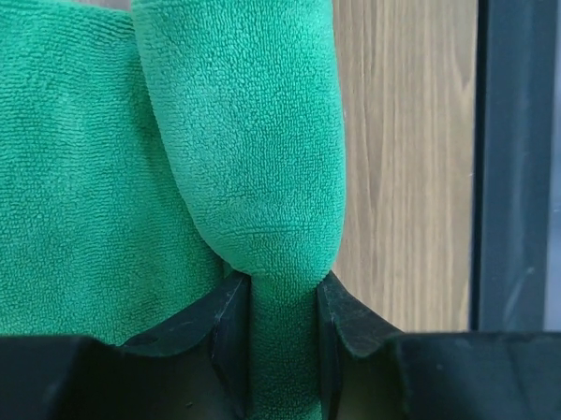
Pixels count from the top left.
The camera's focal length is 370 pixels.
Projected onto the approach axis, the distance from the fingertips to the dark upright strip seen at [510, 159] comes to 16 centimeters.
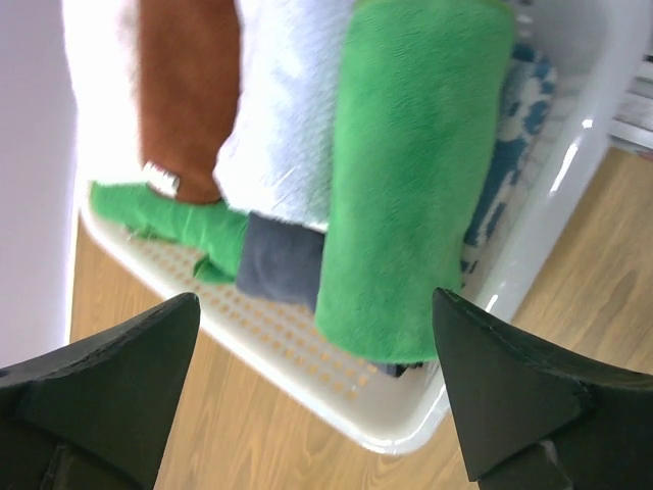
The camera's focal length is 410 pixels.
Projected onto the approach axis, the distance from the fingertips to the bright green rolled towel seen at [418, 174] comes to 5 centimeters.
